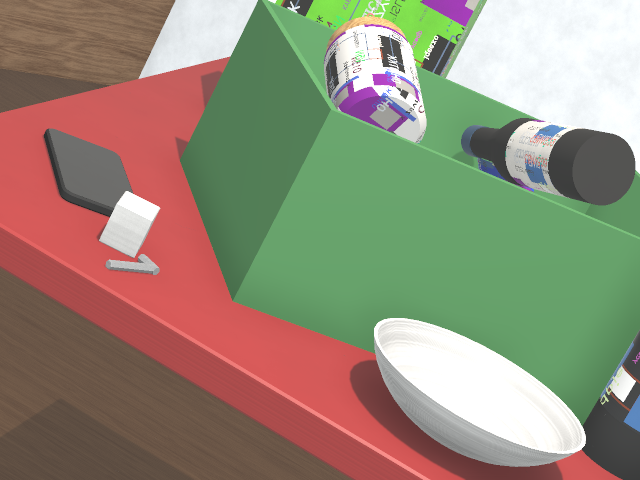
Query: What's the distance from my viewpoint to the hex key seen at (134, 266)? Reply in plain English.
Result: 1.32m or so.
Query: Which is the more faraway one, pixel (58, 459) or the block seen at (129, 224)? Reply in plain English.
Result: Pixel (58, 459) is more distant.
Query: Find the real distance, not the image one, between the bowl seen at (473, 396) and the phone seen at (86, 172). Reply in plain English.
Result: They're about 0.36m apart.
Query: How far back from the lens is the phone seen at (86, 172)? Reply in plain English.
Result: The depth is 1.45m.
